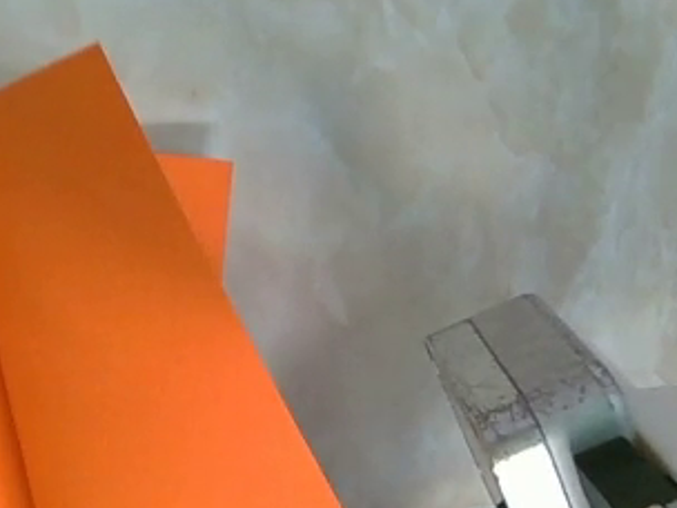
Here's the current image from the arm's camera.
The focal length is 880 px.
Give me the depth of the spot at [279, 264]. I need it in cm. ~19.8 cm
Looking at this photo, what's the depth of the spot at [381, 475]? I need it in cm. ~23.8 cm
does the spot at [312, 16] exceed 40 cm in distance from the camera Nope
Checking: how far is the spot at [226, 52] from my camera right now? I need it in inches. ~7.1 in
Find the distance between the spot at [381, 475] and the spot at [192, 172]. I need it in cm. ~10.7 cm
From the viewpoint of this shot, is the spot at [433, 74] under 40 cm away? Yep
